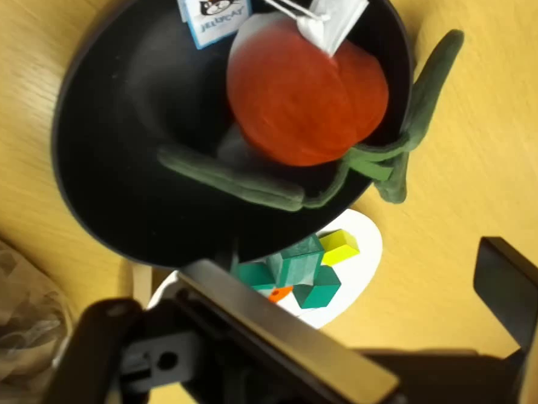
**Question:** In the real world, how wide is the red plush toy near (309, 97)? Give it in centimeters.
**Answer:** 8 cm.

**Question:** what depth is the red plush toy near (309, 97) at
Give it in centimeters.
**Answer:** 20 cm.

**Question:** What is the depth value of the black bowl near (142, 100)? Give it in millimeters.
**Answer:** 237 mm.

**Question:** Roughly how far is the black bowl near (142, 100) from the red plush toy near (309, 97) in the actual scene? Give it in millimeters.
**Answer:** 94 mm.

